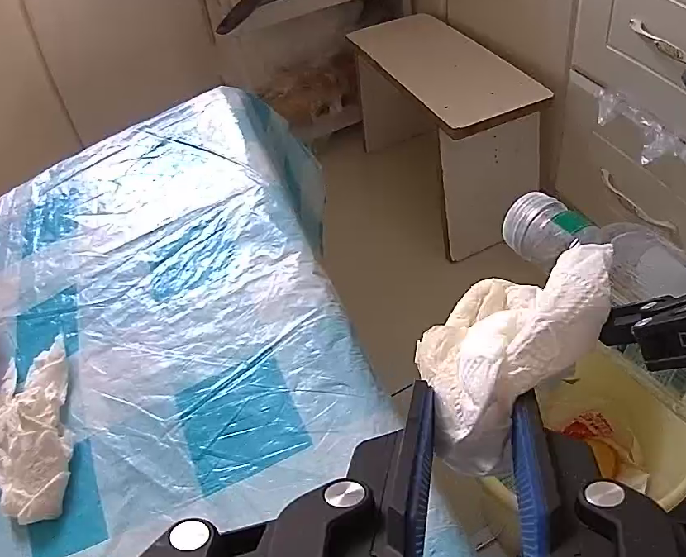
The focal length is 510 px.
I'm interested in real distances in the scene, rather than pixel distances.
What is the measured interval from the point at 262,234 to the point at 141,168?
0.471ft

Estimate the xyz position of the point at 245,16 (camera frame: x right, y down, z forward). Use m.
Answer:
(-0.178, -0.412, 0.738)

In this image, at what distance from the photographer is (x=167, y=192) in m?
0.335

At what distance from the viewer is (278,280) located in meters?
0.264

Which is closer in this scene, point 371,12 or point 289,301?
point 289,301

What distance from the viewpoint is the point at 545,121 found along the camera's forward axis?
0.685m

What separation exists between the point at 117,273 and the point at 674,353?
0.297 m

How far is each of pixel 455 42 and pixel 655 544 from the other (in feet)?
2.693

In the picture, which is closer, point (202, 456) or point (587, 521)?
point (587, 521)

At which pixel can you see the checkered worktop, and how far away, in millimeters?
[137,268], 295 millimeters

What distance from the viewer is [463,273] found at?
777 mm

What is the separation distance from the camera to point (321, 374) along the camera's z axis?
0.223 m

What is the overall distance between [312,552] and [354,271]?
751mm

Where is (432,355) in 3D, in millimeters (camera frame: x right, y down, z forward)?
(22, 19, 125)

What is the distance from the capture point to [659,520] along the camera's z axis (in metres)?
0.061

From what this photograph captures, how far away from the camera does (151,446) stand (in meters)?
0.218

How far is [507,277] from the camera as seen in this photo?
2.479 feet

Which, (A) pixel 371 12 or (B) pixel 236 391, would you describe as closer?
(B) pixel 236 391

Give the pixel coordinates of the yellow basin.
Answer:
[683,440]
